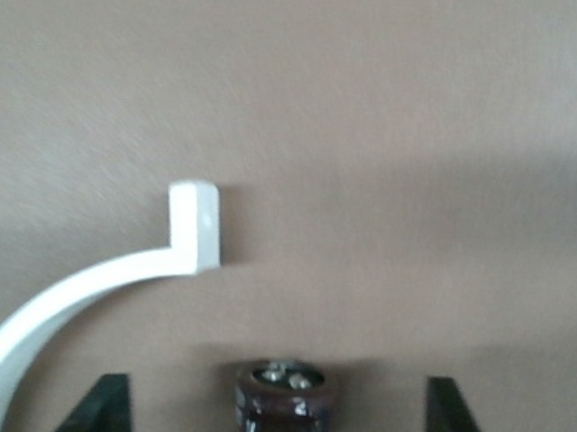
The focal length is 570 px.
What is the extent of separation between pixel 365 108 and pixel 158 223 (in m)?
0.07

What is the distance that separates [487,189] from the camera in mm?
174

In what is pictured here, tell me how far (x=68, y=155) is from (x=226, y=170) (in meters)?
0.05

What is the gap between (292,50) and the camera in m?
0.18

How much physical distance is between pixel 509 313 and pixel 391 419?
0.05 meters

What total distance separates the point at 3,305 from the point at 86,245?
35 millimetres

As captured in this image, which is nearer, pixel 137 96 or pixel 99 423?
pixel 99 423

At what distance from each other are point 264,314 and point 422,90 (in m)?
0.09

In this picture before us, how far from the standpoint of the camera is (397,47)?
0.570ft

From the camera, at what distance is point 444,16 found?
17.2 centimetres

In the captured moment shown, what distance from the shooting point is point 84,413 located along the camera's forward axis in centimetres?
13.5

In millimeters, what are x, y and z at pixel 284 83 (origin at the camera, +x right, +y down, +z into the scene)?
(-1, -42, 178)

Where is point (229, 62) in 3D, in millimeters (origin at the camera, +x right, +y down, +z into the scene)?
(-18, -48, 179)

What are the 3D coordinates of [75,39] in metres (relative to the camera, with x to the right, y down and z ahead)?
(-0.068, -0.057, 0.184)

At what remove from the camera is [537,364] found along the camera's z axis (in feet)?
0.58

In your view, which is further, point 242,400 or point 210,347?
point 210,347

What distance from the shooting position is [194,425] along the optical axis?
188 mm

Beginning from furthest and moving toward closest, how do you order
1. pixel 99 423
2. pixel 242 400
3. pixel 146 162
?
pixel 146 162 > pixel 242 400 > pixel 99 423

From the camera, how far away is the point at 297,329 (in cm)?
18.3

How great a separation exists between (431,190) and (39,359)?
0.14 metres

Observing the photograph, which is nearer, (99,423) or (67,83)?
(99,423)

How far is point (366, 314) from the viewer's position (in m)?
0.18

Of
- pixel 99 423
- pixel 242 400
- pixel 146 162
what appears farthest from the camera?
pixel 146 162
